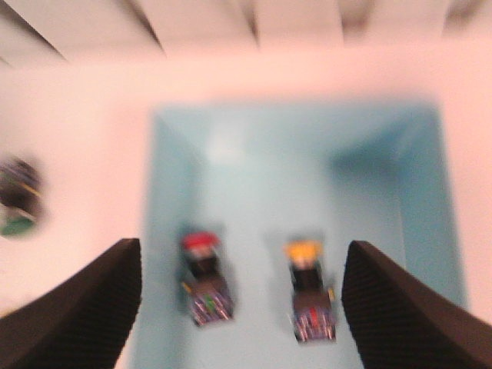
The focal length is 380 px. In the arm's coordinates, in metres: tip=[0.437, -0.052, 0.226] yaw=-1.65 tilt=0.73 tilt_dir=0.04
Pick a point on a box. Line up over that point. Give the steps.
Box: pixel (231, 154)
Where the gripper would land: (280, 305)
Offset right in the image ~ -0.041 m
Offset up in the image ~ 0.154 m
Image right, in the arm's axes = (cos(yaw), sin(yaw)) = (cos(-1.65), sin(-1.65)) = (-0.079, -0.997)
Image up, in the arm's axes = (-sin(yaw), cos(yaw)) = (0.997, -0.079)
Move = offset right * image right + offset up * image up = -0.041 * (-0.079, -0.997) + 0.154 * (0.997, -0.079) = (0.157, 0.029) m
Goal = tip + move = (0.437, -0.052) + (0.157, 0.029) = (0.594, -0.023) m
Length of the move = sqrt(0.157**2 + 0.029**2) = 0.160 m
Lined up already (within 0.02 m)? 0.160 >= 0.02, so no
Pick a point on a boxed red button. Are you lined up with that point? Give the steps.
Boxed red button: pixel (204, 280)
Where the gripper would land: (280, 305)
Offset right in the image ~ -0.066 m
Offset up in the image ~ 0.023 m
Image right, in the arm's axes = (cos(yaw), sin(yaw)) = (cos(-1.65), sin(-1.65)) = (-0.079, -0.997)
Image up, in the arm's axes = (-sin(yaw), cos(yaw)) = (0.997, -0.079)
Move = offset right * image right + offset up * image up = -0.066 * (-0.079, -0.997) + 0.023 * (0.997, -0.079) = (0.028, 0.064) m
Goal = tip + move = (0.437, -0.052) + (0.028, 0.064) = (0.465, 0.012) m
Length of the move = sqrt(0.028**2 + 0.064**2) = 0.070 m
Lined up (within 0.02 m)? 0.070 >= 0.02, so no
